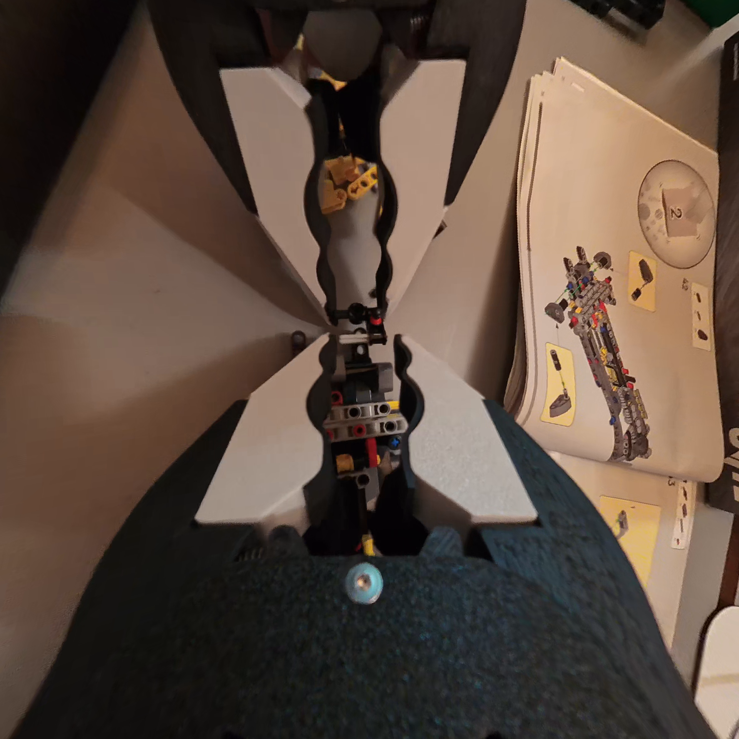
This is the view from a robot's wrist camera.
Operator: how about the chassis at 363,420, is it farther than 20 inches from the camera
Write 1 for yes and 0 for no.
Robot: 0
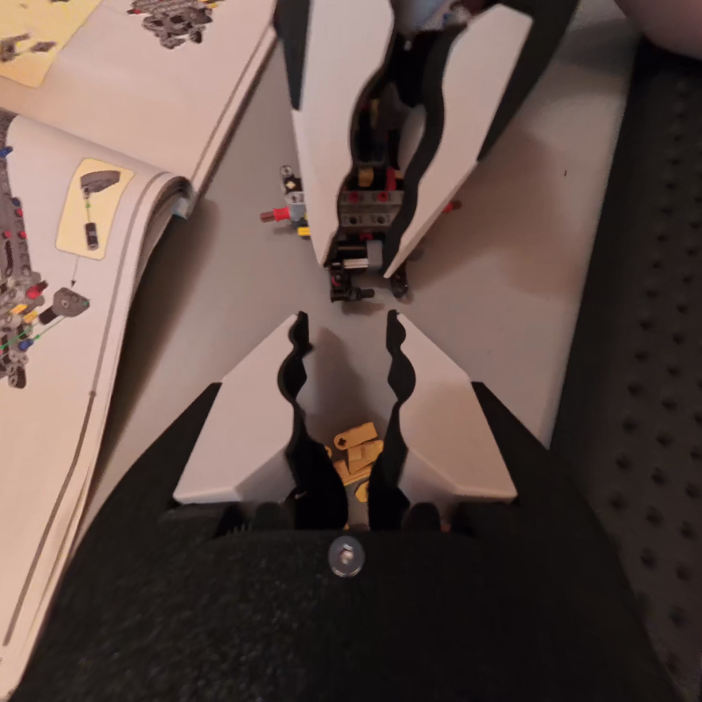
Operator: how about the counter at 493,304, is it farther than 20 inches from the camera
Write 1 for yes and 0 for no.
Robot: 0
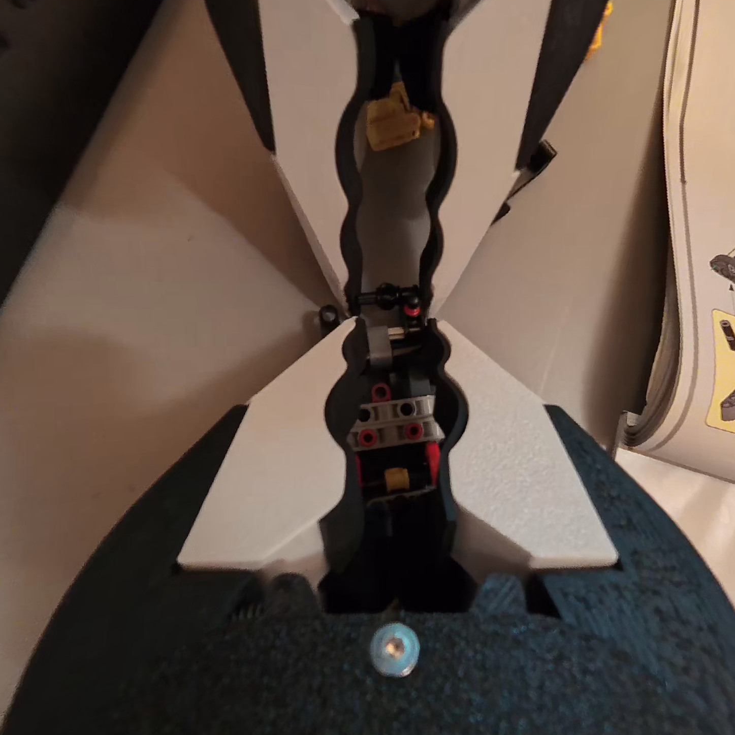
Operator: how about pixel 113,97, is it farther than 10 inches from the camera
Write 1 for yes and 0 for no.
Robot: 0
